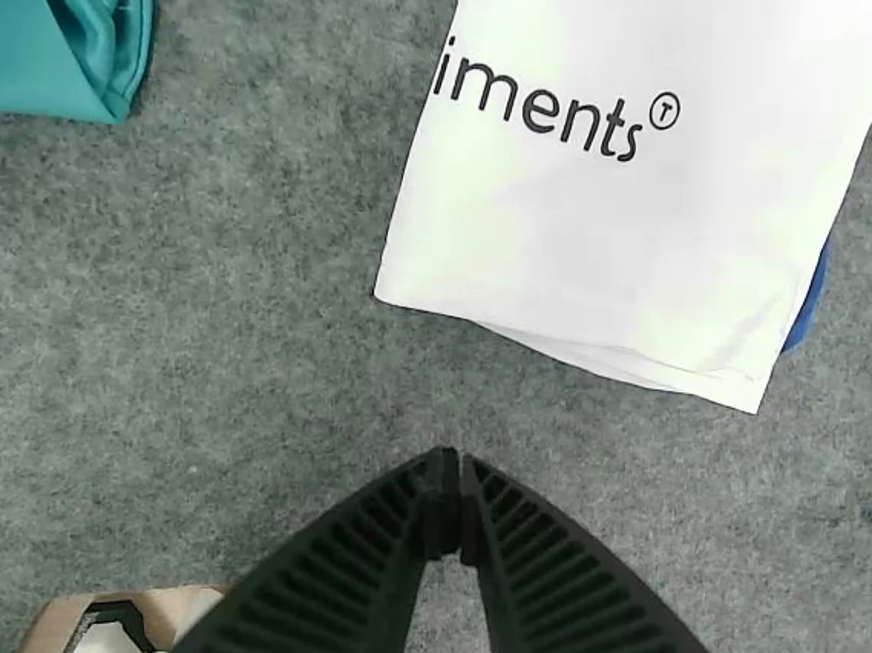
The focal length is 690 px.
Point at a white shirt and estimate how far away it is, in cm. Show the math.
Pixel: (644, 190)
Endpoints: (432, 77), (838, 207)
Apparent span = √((838 - 432)² + (207 - 77)²) = 426 px
Physical span ≈ 13.9 cm
Depth = focal length × physical span / apparent span = 690 × 13.9 / 426 = 22.5 cm
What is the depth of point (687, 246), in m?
0.23
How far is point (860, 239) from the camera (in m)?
0.29
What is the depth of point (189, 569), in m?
0.24
